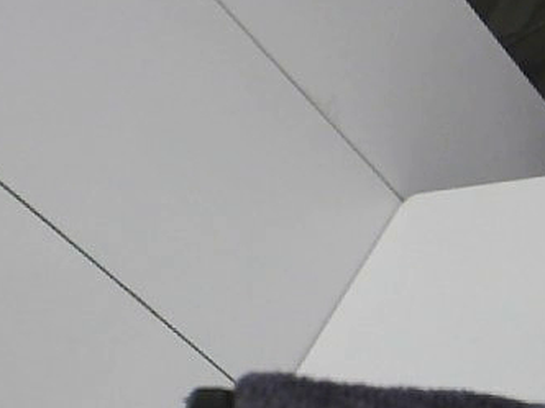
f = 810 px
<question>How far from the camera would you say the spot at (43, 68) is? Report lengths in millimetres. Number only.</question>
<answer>1016</answer>
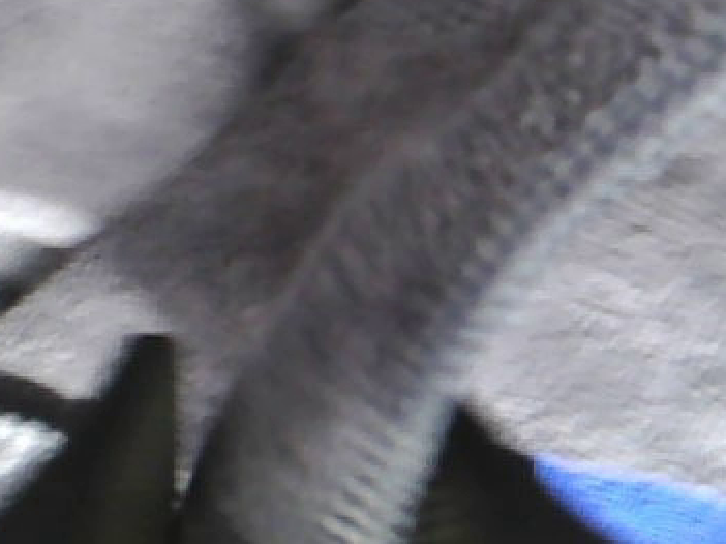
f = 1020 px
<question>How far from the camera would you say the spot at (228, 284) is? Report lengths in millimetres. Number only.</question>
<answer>137</answer>
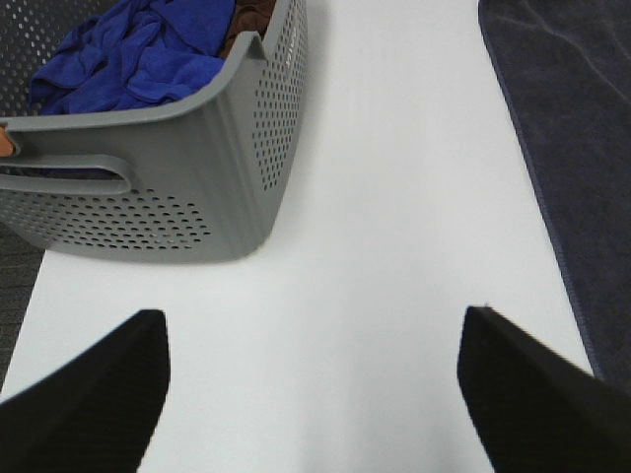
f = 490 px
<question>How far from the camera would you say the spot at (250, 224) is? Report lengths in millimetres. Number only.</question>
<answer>387</answer>
